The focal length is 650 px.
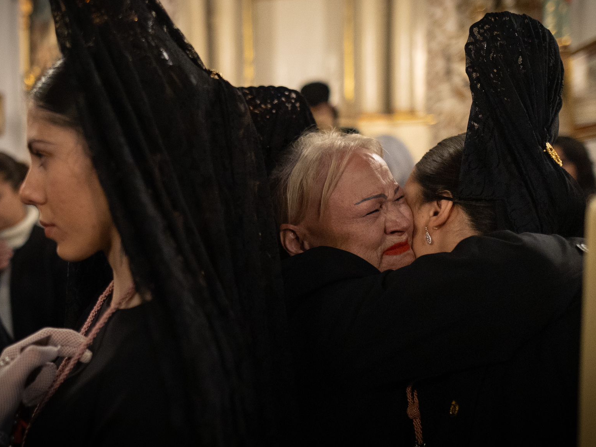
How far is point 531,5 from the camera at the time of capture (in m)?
5.90

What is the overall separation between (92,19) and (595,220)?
0.85 meters

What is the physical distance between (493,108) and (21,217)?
293cm

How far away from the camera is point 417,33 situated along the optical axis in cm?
766

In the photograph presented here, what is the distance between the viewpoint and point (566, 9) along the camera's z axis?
16.6 ft

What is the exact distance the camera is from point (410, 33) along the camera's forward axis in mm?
7660

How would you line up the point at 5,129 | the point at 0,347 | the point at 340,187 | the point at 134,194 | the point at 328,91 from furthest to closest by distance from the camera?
the point at 5,129 > the point at 328,91 > the point at 0,347 > the point at 340,187 > the point at 134,194

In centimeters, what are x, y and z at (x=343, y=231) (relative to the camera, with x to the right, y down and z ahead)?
(11, 2, 161)

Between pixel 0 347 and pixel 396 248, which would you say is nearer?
pixel 396 248

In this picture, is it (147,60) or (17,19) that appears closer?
(147,60)

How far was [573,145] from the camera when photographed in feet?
10.3

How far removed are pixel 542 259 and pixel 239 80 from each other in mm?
7264

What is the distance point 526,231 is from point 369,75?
6660mm

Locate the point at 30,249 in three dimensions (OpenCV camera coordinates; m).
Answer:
(-1.38, 0.13, 3.29)

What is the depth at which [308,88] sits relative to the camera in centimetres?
408

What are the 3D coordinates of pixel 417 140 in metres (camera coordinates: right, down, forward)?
(1.39, -0.97, 7.57)

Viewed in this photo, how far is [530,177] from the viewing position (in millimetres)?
1382

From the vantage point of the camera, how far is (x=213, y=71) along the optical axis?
1.32 m

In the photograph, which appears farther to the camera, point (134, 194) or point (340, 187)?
point (340, 187)

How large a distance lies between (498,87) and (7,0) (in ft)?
23.1

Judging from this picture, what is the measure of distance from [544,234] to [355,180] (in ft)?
1.57

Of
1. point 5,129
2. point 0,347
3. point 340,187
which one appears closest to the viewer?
point 340,187

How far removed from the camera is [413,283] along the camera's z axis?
4.18 ft
